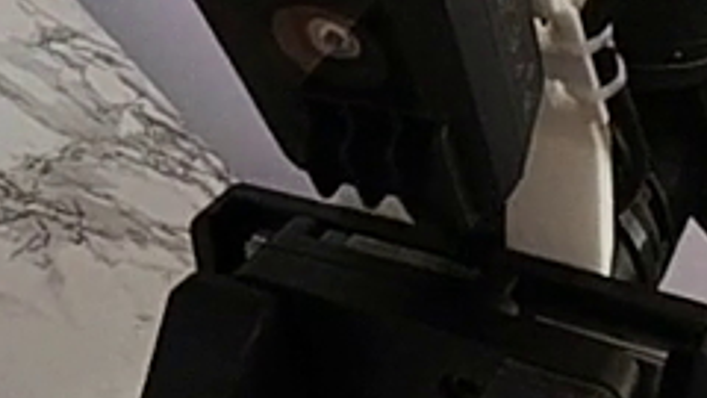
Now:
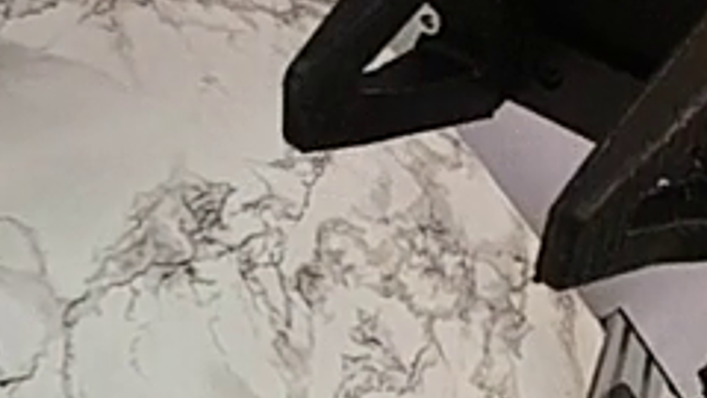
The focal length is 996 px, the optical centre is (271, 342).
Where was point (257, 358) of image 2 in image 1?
out of view
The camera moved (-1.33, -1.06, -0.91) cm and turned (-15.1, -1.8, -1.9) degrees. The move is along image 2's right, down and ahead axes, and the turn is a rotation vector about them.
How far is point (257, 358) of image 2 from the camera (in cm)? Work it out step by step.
Match in image 1: out of view, so can't triangulate
Depth by eye: about 36.2 cm
